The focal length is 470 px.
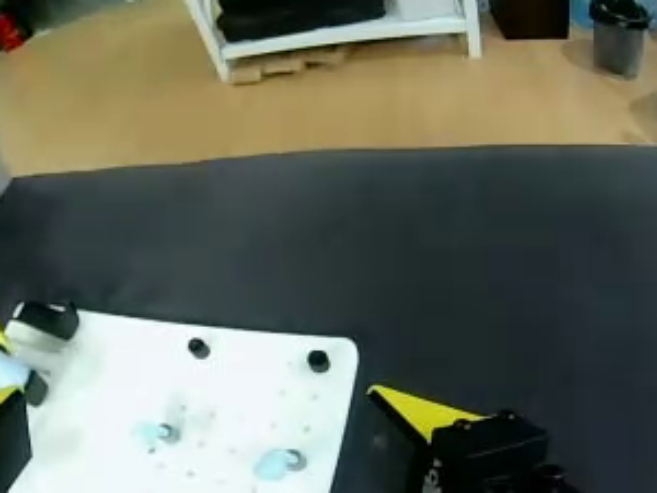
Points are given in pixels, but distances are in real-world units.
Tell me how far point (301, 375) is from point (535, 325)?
0.149 metres

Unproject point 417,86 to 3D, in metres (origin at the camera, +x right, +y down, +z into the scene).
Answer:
(0.358, -0.594, 1.676)

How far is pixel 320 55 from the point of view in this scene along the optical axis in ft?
6.153

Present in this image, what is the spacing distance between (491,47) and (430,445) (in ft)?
6.594

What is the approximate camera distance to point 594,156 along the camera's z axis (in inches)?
13.40

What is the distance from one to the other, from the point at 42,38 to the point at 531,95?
12.982 ft

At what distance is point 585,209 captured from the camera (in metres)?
0.311

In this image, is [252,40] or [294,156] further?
[252,40]

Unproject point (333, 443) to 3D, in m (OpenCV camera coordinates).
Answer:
(0.007, 0.109, 0.243)

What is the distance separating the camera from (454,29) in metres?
1.685

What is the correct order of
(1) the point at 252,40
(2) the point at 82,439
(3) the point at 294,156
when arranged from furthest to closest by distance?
(1) the point at 252,40, (3) the point at 294,156, (2) the point at 82,439

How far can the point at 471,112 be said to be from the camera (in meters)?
1.530

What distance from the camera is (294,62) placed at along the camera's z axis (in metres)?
1.890

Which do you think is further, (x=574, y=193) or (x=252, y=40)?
(x=252, y=40)

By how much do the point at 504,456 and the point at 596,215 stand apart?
29.3 cm

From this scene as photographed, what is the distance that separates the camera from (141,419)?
0.877 ft

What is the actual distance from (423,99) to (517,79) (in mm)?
397

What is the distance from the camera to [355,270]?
319 millimetres

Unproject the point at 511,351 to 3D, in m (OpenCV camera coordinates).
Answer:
(0.113, 0.062, 0.261)

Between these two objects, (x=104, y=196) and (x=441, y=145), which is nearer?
(x=104, y=196)

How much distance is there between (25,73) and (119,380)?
360.6 cm

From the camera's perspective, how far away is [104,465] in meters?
0.248

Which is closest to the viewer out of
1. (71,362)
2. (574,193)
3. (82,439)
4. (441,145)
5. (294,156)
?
(82,439)
